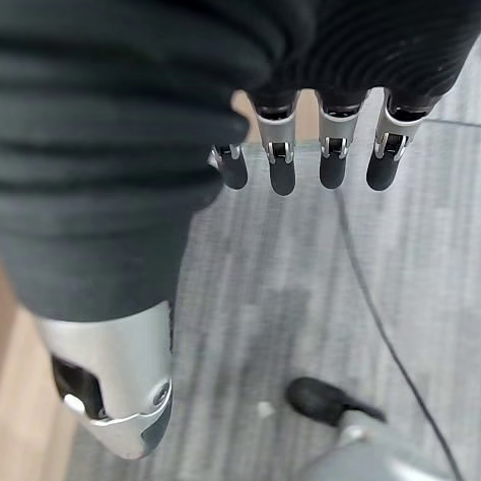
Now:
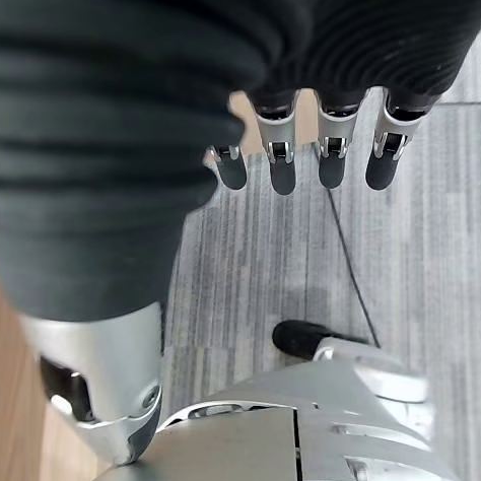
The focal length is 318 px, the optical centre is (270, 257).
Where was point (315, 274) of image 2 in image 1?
[300, 269]
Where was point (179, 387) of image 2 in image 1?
hidden
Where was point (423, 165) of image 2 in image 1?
[417, 178]
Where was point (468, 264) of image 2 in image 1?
[447, 279]
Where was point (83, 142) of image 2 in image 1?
on the gripper
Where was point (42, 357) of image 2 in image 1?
on the gripper
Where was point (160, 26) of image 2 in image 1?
on the gripper
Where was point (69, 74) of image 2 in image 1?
on the gripper
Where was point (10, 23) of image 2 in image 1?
on the gripper
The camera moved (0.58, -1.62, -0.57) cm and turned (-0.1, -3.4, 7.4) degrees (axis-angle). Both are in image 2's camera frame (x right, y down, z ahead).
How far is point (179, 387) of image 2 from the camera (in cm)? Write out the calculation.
In image 1: hidden, so can't triangulate
Depth by eye: about 55.6 cm
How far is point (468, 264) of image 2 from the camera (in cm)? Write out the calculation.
In image 1: (447, 279)
Lens distortion: small
With the camera's turn undone = (447, 279) rotated by (0.1, 3.4, -7.4) degrees = (474, 254)
Shift in y = 254 - 264 = -10 px
Pixels from centre = 254 - 257 = -3 px
Depth = (focal length * move down - pixels from centre * move ahead) / shift = (318 * (-1.62) - (-3) * (-0.57)) / (-10) = (-515.16 - 1.71) / (-10) = -516.87 / (-10) = 51.7 cm
